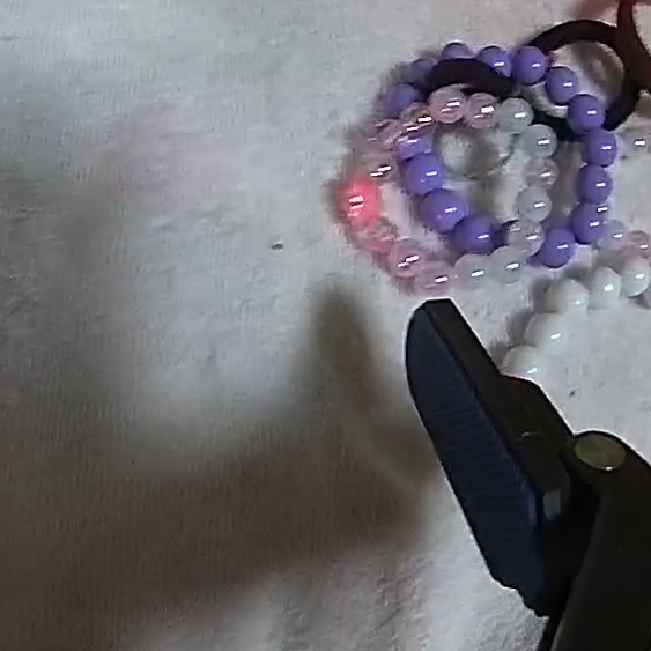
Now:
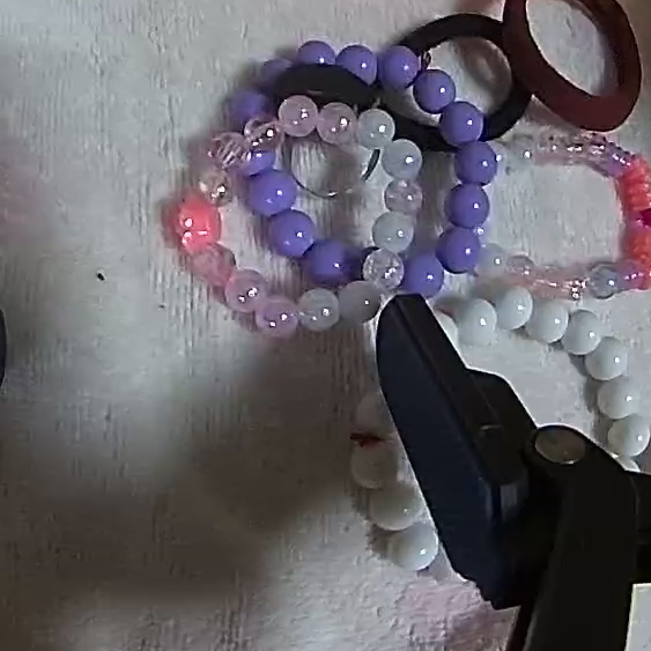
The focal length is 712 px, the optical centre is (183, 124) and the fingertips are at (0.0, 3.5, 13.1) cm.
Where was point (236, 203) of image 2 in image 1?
[393, 183]
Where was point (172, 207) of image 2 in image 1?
[338, 186]
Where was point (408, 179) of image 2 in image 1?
[544, 159]
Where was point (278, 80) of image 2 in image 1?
[426, 75]
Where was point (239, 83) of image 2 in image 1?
[390, 80]
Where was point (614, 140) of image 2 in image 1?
out of view
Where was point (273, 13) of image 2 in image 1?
[415, 19]
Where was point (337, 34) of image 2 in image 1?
[472, 37]
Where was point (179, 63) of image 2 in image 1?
[337, 62]
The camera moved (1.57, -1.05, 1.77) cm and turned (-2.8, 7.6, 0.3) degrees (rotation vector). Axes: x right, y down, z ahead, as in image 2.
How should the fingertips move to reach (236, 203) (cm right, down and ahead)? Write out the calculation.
Same point in image 1: (393, 183)
Lens distortion: too large to triangulate
Estimated depth ~ 14.2 cm
Right of the camera = (x - centre x) * depth / focal length = (236 - 183) * 14.2 / 712 = 1.1 cm
Down from the camera = (y - centre y) * depth / focal length = (203 - 124) * 14.2 / 712 = 1.6 cm
From the fingertips = (right, down, depth) - fingertips = (1.1, 1.6, 14.2) - (0.0, 3.5, 13.1) = (1.1, -1.9, 1.1) cm
Between the fingers? no
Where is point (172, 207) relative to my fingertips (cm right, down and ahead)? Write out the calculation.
Same point in image 1: (338, 186)
Lens distortion: small
Without the rotation = (338, 186) rotated by (2.8, -7.6, -0.3) degrees = (241, 150)
Shift in x = 241 - 172 = 69 px
Pixels from centre = 241 - 183 = 58 px
Depth = (focal length * move right - pixels from centre * move ahead) / shift = (712 * 1.57 - 58 * 1.77) / 69 = (1117.84 - 102.66) / 69 = 1015.18 / 69 = 14.7 cm
Right of the camera = (x - centre x) * depth / focal length = (172 - 183) * 14.7 / 712 = -0.2 cm
Down from the camera = (y - centre y) * depth / focal length = (207 - 124) * 14.7 / 712 = 1.7 cm
From the fingertips = (right, down, depth) - fingertips = (-0.2, 1.7, 14.7) - (0.0, 3.5, 13.1) = (-0.2, -1.8, 1.6) cm
Between the fingers? no
